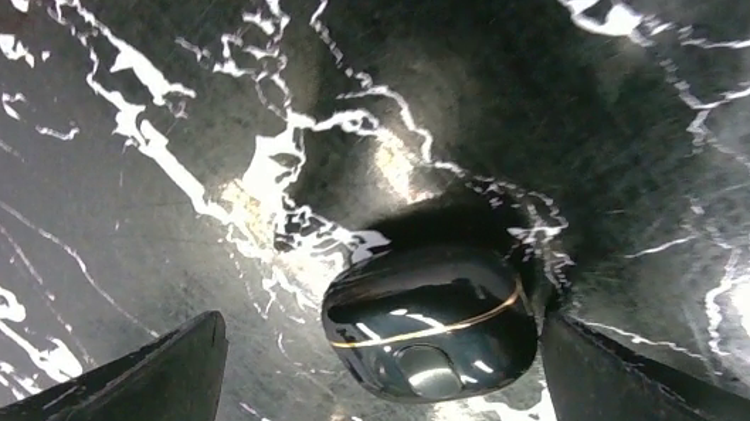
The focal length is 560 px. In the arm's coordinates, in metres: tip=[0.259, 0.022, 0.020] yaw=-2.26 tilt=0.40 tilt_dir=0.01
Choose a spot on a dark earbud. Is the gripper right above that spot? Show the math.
Dark earbud: at (430, 319)
Going straight down, the gripper lands at: (378, 322)
Gap right in the image ~ 0.015 m
Gap up in the image ~ 0.013 m
Image right, in the arm's axes = (cos(yaw), sin(yaw)) = (cos(-2.26), sin(-2.26)) = (-0.636, -0.772)
Image up, in the arm's axes = (-sin(yaw), cos(yaw)) = (0.772, -0.636)
Move = gap right * image right + gap up * image up = 0.015 * (-0.636, -0.772) + 0.013 * (0.772, -0.636) = (0.000, -0.020) m
Goal = tip + move = (0.259, 0.022) + (0.000, -0.020) = (0.259, 0.002) m
Distance to move = sqrt(0.000**2 + (-0.020)**2) = 0.02000 m
Lined up (within 0.02 m)? 0.02000 >= 0.02, so no
